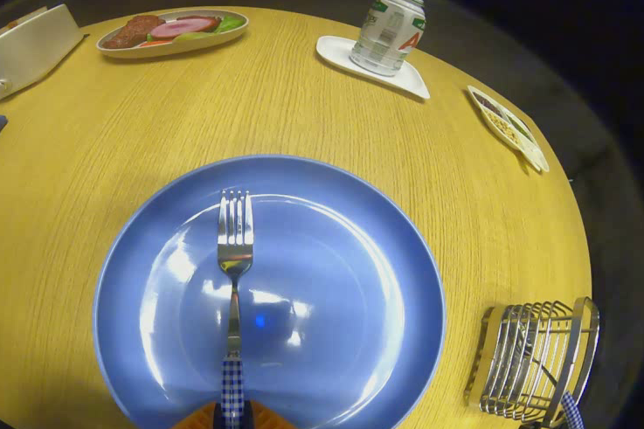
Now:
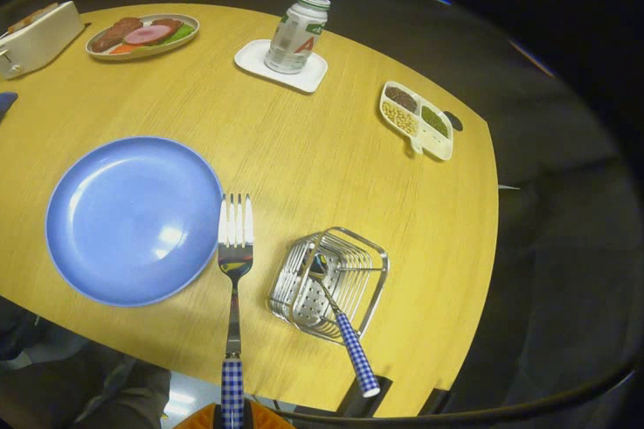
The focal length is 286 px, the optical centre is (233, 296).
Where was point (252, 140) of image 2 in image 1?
[407, 163]
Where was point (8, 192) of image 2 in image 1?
[13, 269]
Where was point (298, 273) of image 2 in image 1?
[509, 356]
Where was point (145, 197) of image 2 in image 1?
[292, 270]
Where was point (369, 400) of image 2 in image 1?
out of view
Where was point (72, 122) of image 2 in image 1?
[105, 144]
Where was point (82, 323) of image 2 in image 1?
out of view
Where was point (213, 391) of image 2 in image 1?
out of view
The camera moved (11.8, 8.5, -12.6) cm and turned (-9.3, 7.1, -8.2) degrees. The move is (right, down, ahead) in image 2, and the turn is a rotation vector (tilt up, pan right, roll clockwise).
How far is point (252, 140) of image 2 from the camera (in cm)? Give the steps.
Match in image 1: (407, 163)
Lens distortion: too large to triangulate
Depth by eye ~ 30.4 cm
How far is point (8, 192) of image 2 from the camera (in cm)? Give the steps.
Match in image 1: (13, 269)
Lens distortion: too large to triangulate
Depth by eye ~ 27.8 cm
